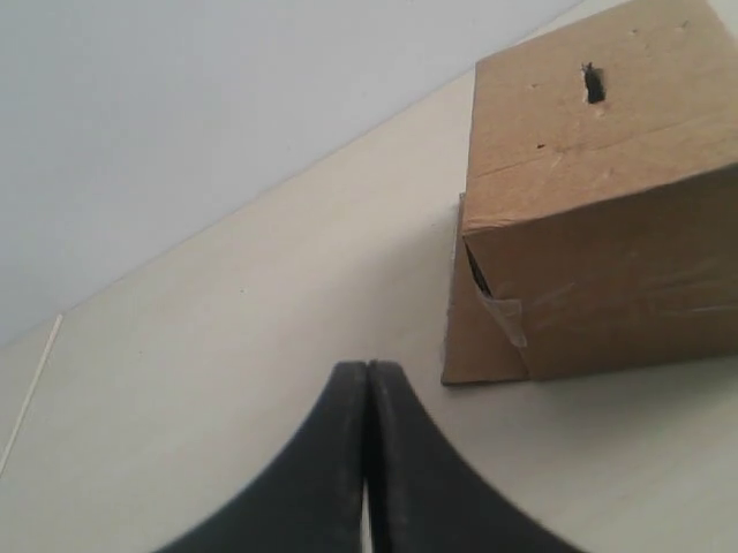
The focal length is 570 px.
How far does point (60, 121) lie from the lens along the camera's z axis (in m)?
0.590

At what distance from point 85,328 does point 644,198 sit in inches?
24.50

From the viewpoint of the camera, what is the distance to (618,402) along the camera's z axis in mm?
281

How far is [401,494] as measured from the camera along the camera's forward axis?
0.231 ft

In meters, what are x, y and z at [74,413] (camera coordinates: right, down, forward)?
(-0.272, 0.151, 0.533)

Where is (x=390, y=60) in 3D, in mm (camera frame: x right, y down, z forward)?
(26, -216, 644)

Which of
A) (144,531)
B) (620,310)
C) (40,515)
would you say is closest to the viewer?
(620,310)

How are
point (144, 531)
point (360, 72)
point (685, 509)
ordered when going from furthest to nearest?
point (360, 72)
point (144, 531)
point (685, 509)

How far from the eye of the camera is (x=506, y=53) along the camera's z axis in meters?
0.383

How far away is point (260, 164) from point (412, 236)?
0.275 meters

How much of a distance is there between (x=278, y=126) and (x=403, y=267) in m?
0.289

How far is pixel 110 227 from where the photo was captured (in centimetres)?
67.1

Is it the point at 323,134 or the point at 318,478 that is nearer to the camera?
the point at 318,478

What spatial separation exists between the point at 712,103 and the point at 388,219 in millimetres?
302

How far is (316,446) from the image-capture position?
8.2 centimetres

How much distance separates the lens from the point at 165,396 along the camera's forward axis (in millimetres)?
479

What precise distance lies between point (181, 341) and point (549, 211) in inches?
15.78

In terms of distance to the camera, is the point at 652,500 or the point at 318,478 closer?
the point at 318,478

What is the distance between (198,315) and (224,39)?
11.10 inches

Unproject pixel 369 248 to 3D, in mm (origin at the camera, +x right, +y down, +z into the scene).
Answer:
(2, -2, 494)

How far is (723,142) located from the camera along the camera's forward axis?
220 mm

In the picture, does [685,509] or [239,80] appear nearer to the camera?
[685,509]

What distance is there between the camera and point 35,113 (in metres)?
0.579
